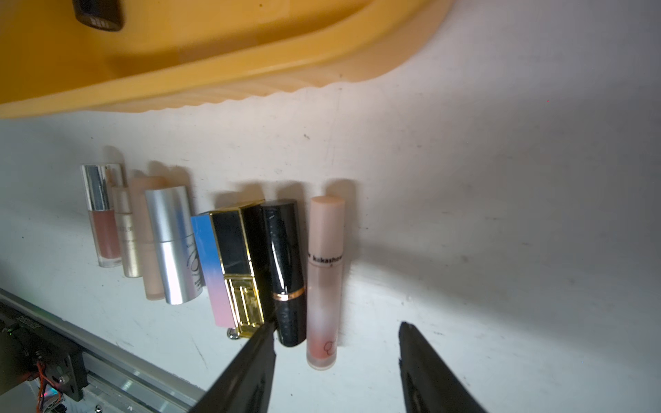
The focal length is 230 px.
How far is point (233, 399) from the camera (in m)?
0.061
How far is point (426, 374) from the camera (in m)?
0.069
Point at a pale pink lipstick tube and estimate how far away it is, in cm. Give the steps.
Position in the image: (324, 240)
Edges: (307, 282), (341, 283)
Span in the image = √((341 - 307)² + (283 - 282)²) = 34 px
True span ≈ 1.8 cm
Depth = focal length · true span / span in the image = 230 · 1.8 / 34 = 12.2 cm
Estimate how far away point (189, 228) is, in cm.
15.8
